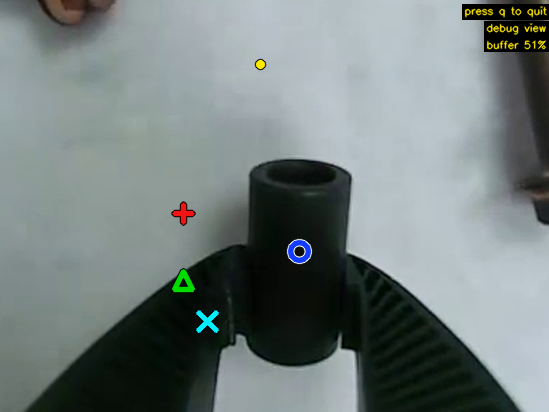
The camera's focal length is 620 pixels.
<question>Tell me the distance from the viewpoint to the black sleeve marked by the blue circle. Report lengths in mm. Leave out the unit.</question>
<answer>117</answer>
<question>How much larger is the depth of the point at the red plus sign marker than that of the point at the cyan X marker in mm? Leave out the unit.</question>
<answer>36</answer>
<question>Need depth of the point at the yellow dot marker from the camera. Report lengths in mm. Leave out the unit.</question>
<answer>139</answer>
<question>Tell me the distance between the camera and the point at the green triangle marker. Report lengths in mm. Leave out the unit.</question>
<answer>122</answer>
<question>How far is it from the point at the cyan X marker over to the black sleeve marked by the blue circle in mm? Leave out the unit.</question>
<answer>21</answer>
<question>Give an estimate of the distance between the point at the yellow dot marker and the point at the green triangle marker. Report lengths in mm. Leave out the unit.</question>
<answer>51</answer>
